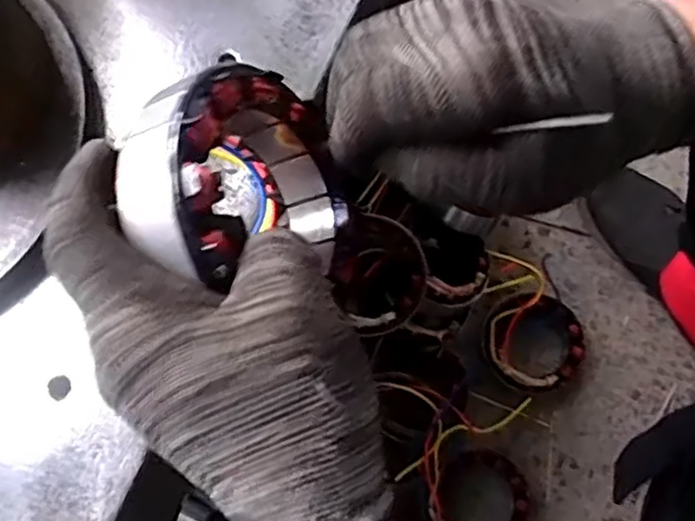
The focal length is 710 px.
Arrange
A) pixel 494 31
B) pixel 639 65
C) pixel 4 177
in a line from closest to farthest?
pixel 494 31, pixel 639 65, pixel 4 177

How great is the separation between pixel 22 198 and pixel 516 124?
297mm

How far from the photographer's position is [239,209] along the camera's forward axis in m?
0.437

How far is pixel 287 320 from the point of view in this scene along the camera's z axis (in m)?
0.224

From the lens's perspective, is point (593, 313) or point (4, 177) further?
point (593, 313)

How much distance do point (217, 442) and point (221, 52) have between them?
0.310 metres

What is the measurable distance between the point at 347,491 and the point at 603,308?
2.313 feet

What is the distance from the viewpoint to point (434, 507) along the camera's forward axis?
2.470 ft

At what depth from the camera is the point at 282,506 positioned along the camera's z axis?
22.6 centimetres

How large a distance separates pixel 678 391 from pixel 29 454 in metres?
0.707

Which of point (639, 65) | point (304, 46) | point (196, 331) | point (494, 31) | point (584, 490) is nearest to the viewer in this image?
point (196, 331)

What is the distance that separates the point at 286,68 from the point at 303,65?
0.011 m

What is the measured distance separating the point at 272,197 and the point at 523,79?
13.7 cm

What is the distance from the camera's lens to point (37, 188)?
418mm

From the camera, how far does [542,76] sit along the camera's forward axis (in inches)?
10.12

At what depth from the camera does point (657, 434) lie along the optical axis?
1.570 feet

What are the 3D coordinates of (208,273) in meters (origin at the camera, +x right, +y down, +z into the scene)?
(-0.048, 0.004, 0.245)

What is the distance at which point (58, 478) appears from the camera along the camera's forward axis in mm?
394

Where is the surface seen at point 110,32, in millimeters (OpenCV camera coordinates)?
(-157, -151, 470)

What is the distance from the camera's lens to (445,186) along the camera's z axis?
27.0 centimetres

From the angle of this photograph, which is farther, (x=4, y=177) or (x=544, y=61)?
(x=4, y=177)

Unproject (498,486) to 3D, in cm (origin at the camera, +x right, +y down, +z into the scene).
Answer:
(17.5, 26.2, 82.5)
